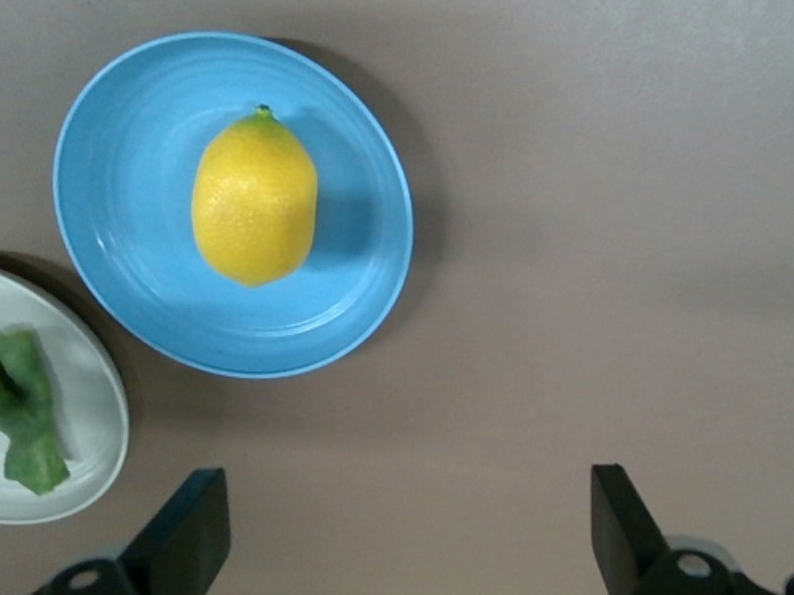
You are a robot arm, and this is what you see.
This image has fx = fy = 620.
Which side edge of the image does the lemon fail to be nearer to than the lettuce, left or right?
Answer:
Left
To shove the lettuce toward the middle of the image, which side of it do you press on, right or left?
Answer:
Left
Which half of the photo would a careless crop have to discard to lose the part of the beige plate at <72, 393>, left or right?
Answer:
Left
